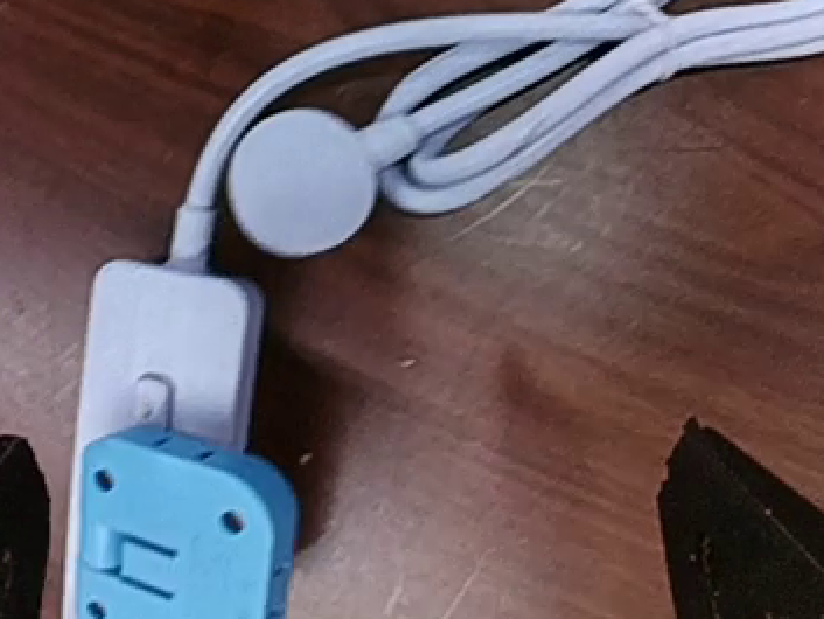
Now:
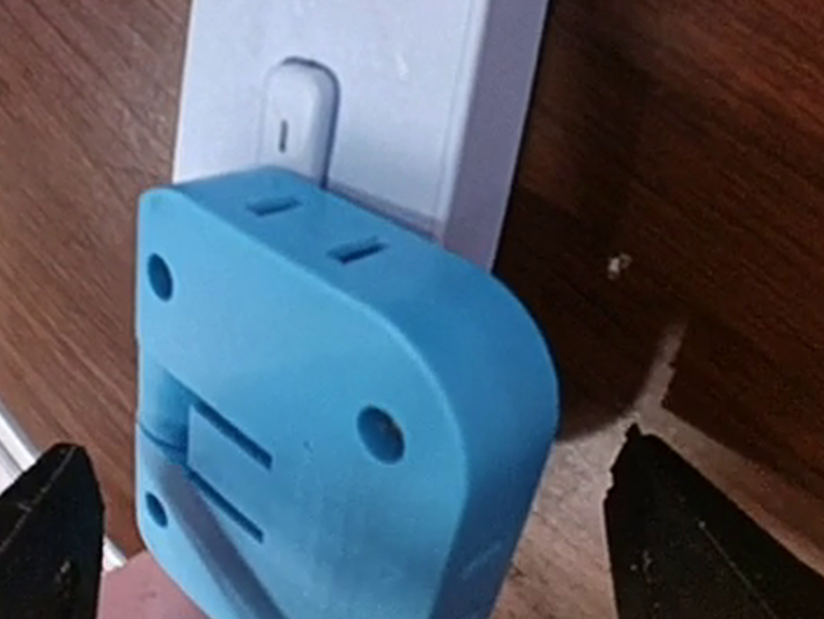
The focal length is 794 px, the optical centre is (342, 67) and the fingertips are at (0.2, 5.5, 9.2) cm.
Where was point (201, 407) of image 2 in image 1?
[132, 540]
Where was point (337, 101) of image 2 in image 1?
[173, 392]
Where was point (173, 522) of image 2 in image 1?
[111, 613]
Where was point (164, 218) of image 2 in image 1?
[107, 451]
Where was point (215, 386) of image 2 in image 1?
[143, 526]
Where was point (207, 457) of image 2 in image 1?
[135, 567]
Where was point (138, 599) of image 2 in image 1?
out of view
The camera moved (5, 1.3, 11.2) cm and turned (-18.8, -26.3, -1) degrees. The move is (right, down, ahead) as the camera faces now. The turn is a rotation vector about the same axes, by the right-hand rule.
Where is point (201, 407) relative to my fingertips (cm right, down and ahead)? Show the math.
Same point in image 1: (132, 540)
Lens distortion: too large to triangulate
Depth by eye ≈ 8.9 cm
Right of the camera ≈ -1.7 cm
Down from the camera ≈ 4.1 cm
From the fingertips = (right, down, depth) − fingertips = (-1.7, 4.1, 8.9) − (0.2, 5.5, 9.2) = (-1.9, -1.4, -0.3) cm
Would closing now pinch that exact spot? maybe
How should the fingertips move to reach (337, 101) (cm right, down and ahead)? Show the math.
Same point in image 1: (173, 392)
Lens distortion: too large to triangulate
Depth by eye ≈ 9.6 cm
Right of the camera = (x − centre x) × depth ÷ focal length = (337 − 342) × 9.6 ÷ 794 = -0.1 cm
Down from the camera = (y − centre y) × depth ÷ focal length = (101 − 67) × 9.6 ÷ 794 = 0.4 cm
From the fingertips = (right, down, depth) − fingertips = (-0.1, 0.4, 9.6) − (0.2, 5.5, 9.2) = (-0.3, -5.1, 0.4) cm
Would closing now pinch that exact spot? no
